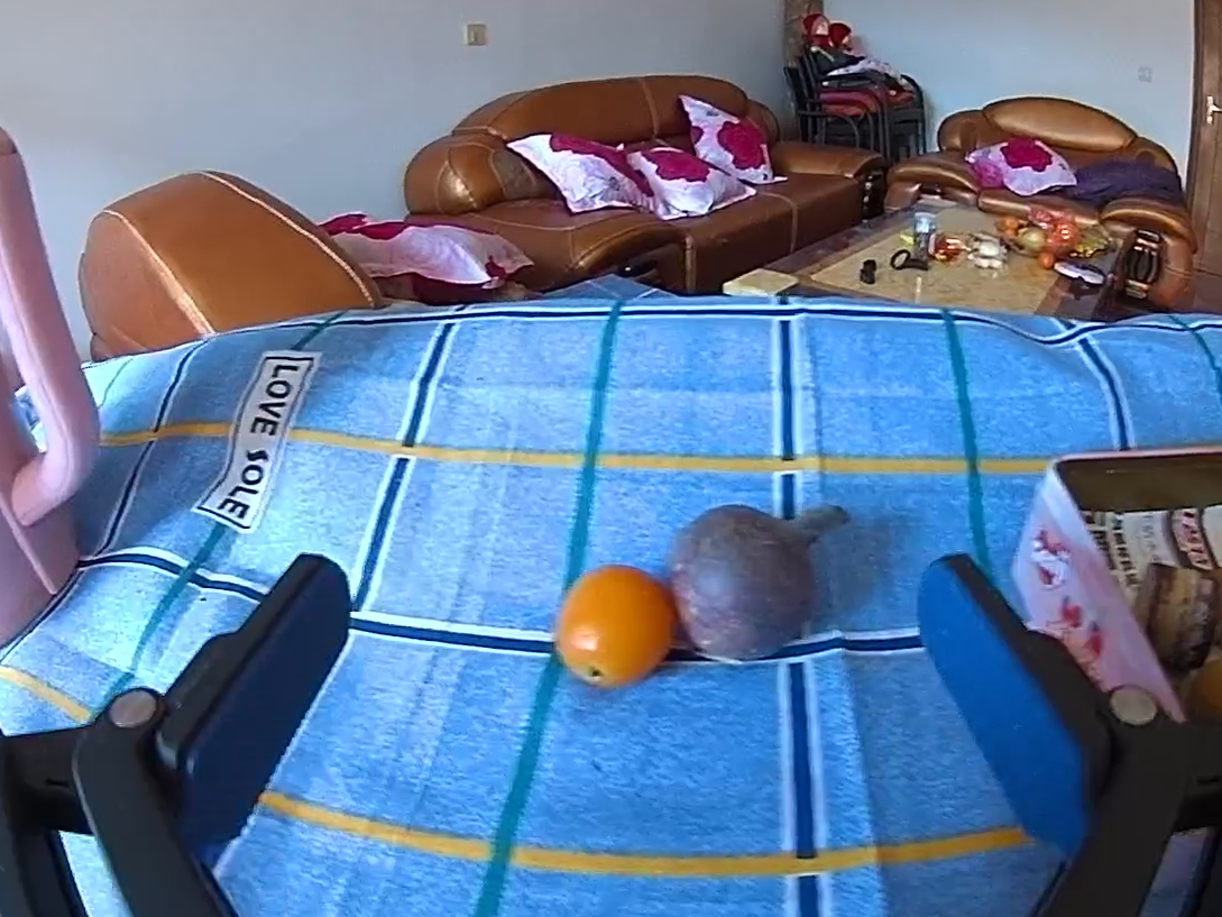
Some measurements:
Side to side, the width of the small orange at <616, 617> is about 0.036 meters.
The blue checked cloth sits 0.142 meters from the camera.
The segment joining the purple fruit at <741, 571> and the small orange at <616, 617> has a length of 0.039 meters.
